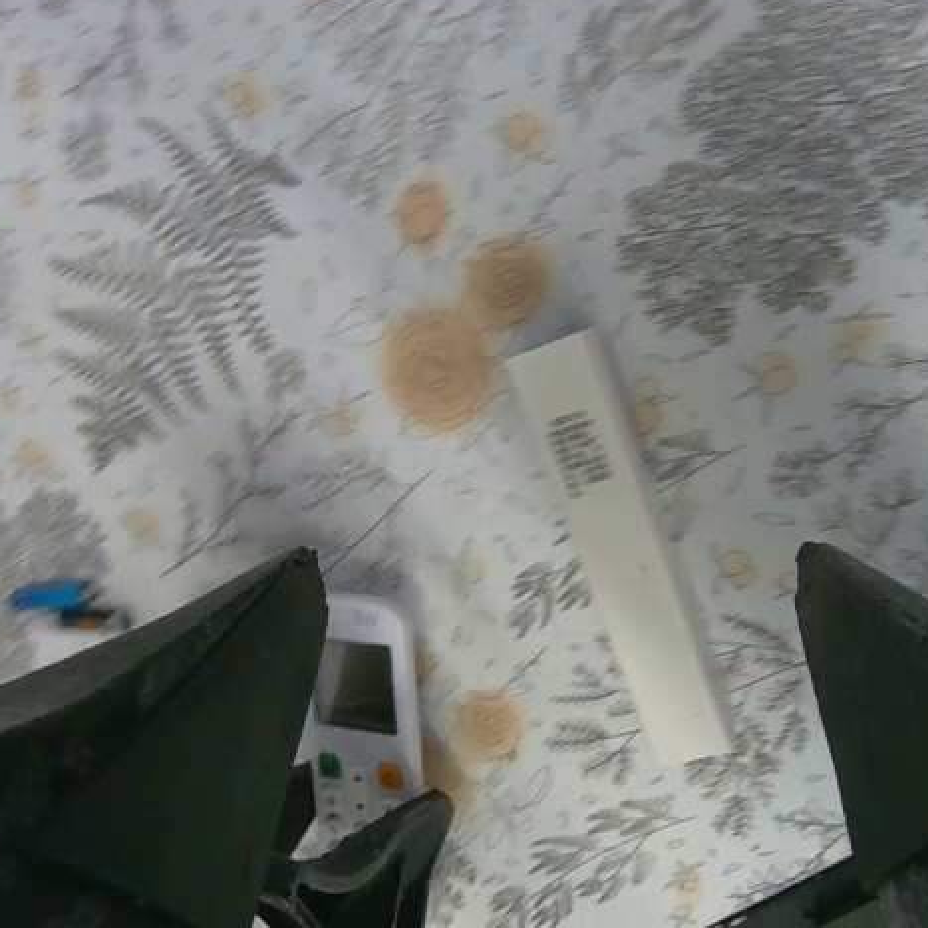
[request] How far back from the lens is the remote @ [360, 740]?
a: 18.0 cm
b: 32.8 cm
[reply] b
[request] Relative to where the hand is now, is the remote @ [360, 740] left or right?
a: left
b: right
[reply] a
